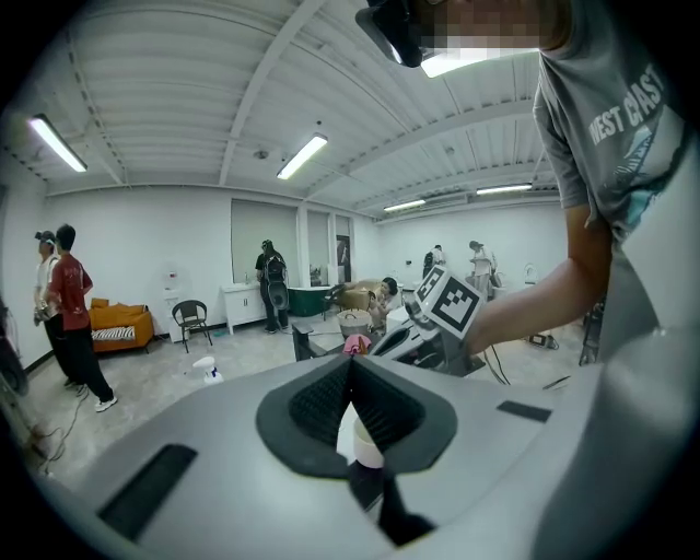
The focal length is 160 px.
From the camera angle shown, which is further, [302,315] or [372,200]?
[372,200]

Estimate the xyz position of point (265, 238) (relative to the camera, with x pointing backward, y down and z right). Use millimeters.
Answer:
(-3197, -793, -1781)

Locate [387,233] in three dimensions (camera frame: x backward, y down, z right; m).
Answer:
(-4.995, -1.352, 1.167)

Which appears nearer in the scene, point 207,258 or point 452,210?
point 207,258

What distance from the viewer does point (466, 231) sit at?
3607 millimetres

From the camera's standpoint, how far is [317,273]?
4.227m

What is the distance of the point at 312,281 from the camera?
412.2cm

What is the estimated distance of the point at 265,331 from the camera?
8.351 feet

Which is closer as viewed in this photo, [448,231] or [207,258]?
[207,258]

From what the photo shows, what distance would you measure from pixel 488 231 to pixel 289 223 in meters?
4.773

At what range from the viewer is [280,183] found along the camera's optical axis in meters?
2.953

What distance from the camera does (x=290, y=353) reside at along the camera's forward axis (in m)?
1.955

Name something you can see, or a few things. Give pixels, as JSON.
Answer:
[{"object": "cup", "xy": [363, 442]}]

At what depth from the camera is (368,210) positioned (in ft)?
14.808

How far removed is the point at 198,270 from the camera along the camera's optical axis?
226.7 cm

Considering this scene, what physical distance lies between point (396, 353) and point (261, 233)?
11.910 ft

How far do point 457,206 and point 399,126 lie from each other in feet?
9.110

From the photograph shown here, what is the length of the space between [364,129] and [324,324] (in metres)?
3.083
